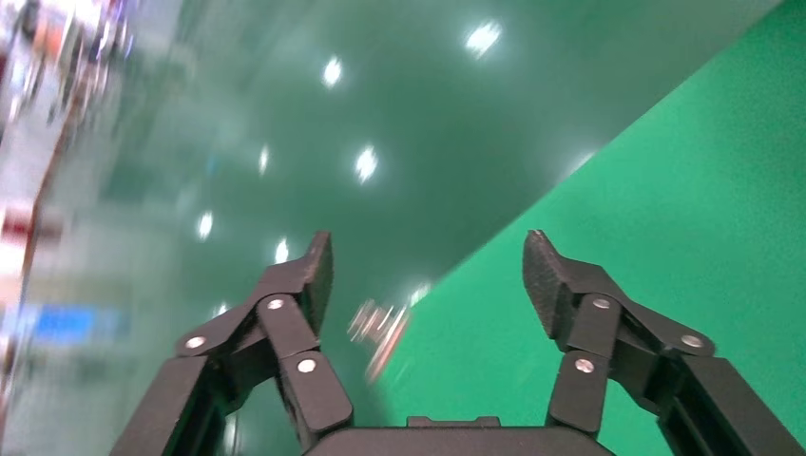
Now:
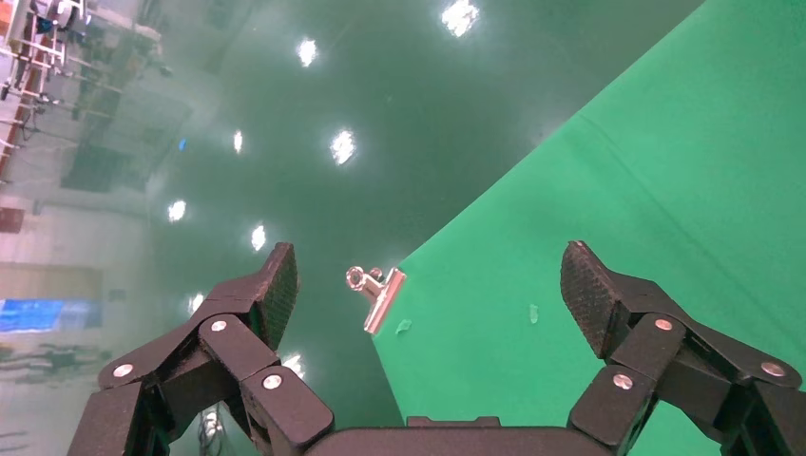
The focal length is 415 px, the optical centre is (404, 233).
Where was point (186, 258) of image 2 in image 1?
[213, 270]
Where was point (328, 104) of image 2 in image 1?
[348, 129]
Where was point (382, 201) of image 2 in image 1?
[396, 226]
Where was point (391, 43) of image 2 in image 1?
[408, 72]
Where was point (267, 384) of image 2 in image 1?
on the gripper
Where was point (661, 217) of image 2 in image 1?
hidden
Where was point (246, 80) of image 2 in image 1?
[273, 102]
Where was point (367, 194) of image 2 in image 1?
[382, 218]
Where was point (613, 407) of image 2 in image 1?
on the gripper
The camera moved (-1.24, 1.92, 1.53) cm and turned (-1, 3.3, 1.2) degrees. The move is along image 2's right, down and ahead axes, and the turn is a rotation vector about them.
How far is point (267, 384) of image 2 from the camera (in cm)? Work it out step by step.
Same point in image 1: it moves with the camera, so can't triangulate
Depth by eye ≈ 8.5 cm
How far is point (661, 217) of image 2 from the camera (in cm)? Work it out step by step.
Same point in image 1: hidden, so can't triangulate
Depth by eye ≈ 29.3 cm
